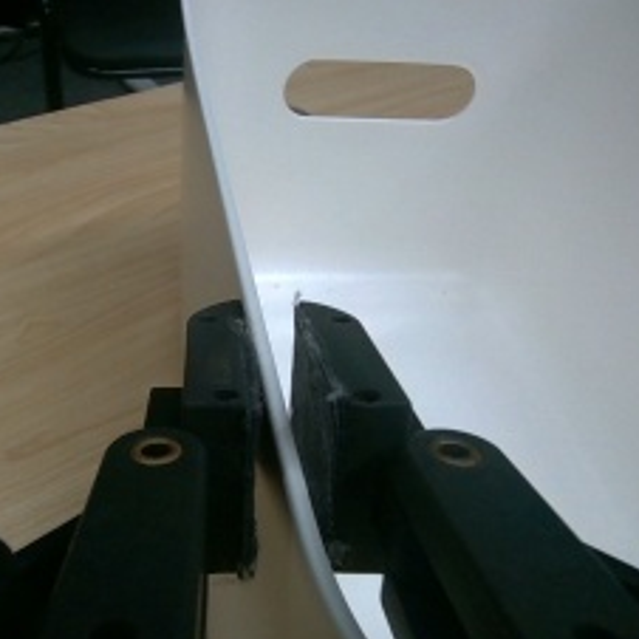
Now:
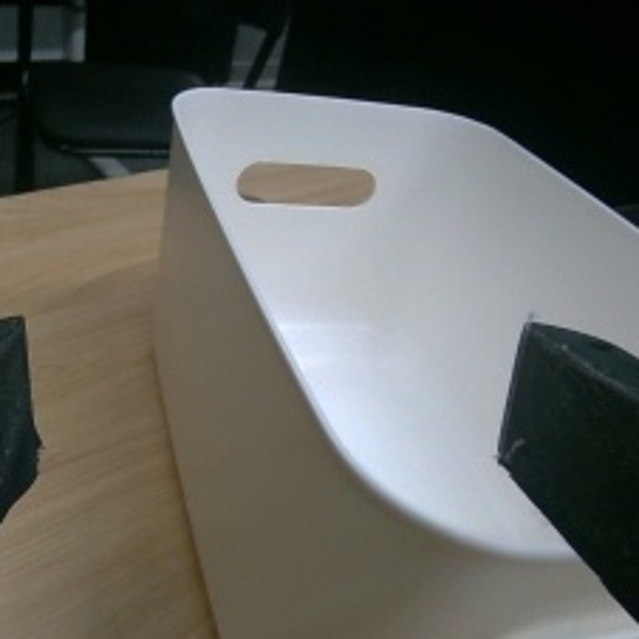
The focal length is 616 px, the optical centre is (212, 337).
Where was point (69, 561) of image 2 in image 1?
hidden
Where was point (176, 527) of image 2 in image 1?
hidden
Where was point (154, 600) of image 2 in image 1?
hidden
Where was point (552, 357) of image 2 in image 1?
on the gripper
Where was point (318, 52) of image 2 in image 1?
out of view
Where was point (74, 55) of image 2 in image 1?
out of view
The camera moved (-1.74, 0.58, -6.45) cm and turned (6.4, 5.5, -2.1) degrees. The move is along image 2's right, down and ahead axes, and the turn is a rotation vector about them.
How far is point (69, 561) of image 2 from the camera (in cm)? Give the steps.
Match in image 1: hidden, so can't triangulate
Depth ≈ 25.8 cm
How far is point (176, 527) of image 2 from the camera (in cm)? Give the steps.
Match in image 1: hidden, so can't triangulate
Depth ≈ 27.8 cm
